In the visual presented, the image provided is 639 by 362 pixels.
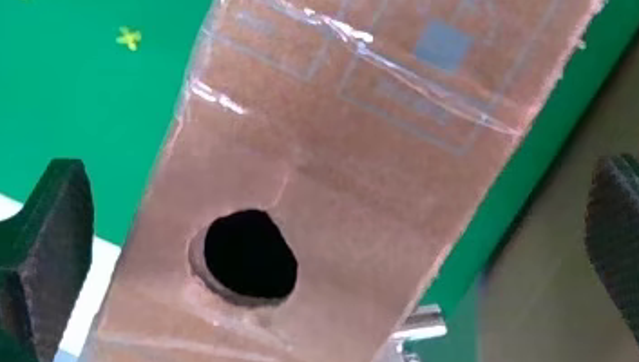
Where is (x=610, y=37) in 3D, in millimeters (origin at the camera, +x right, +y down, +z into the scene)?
(124, -61, 337)

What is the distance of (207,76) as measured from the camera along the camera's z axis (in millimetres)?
122

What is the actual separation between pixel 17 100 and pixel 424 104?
12.81 inches

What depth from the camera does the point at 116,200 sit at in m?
0.419

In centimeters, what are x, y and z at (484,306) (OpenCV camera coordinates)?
(8.3, 6.4, 41.0)

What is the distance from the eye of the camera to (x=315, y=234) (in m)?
0.134

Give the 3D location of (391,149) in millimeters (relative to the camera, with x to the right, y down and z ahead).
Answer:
(11, -5, 124)

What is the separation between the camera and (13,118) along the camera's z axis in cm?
40.1

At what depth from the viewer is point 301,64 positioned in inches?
4.69

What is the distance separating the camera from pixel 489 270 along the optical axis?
41.2 cm

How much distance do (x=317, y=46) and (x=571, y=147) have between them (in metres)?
0.273

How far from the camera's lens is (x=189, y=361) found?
151 mm

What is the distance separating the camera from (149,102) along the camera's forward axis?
385 millimetres

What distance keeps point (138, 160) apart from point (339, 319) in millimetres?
280

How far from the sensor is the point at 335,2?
11.4cm
